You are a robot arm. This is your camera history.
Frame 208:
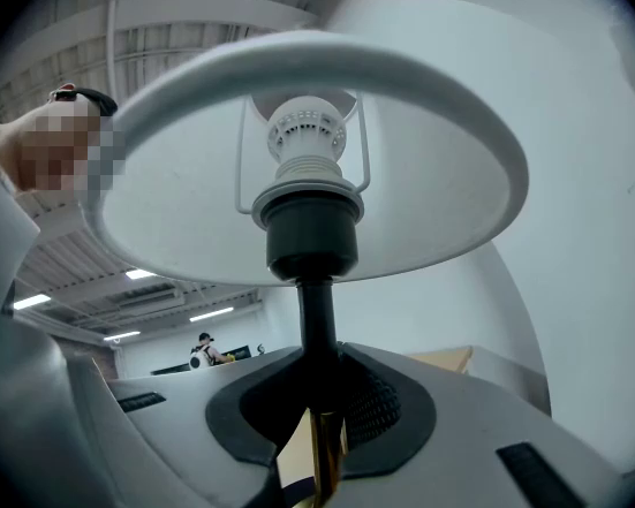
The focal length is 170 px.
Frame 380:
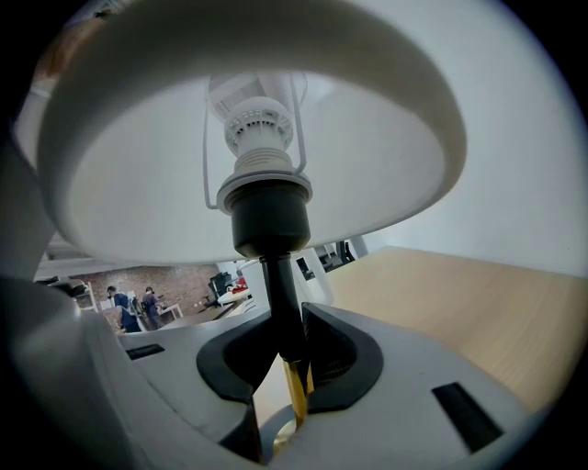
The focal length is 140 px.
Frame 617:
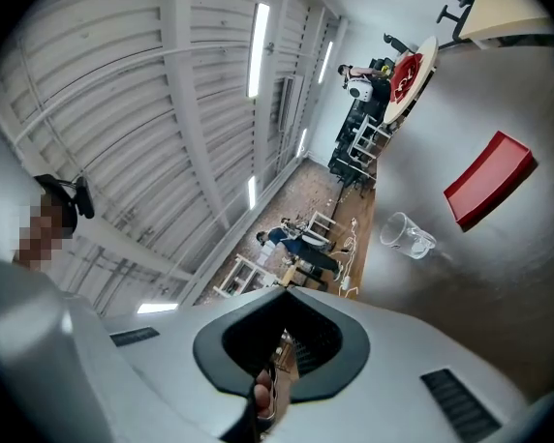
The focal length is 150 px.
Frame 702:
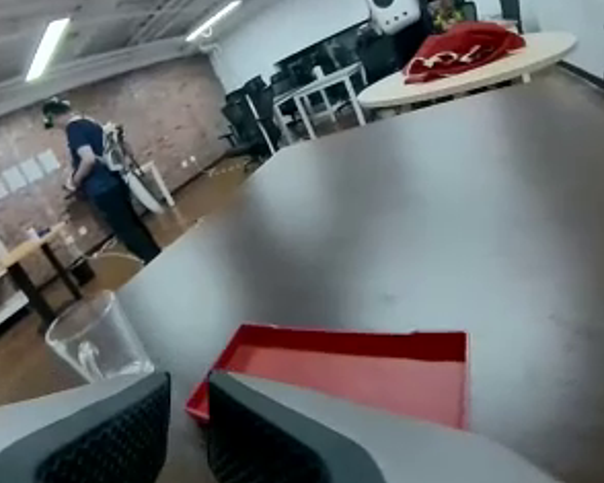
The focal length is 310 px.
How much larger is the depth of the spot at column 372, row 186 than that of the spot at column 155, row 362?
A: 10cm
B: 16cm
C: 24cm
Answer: C: 24cm
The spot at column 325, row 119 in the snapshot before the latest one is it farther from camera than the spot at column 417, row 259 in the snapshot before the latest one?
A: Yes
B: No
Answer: A: Yes
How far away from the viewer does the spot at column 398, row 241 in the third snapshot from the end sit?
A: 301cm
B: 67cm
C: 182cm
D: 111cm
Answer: B: 67cm
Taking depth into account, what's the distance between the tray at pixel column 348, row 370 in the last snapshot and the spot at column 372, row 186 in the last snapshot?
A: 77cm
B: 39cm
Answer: B: 39cm
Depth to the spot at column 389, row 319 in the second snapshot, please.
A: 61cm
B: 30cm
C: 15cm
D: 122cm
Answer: B: 30cm
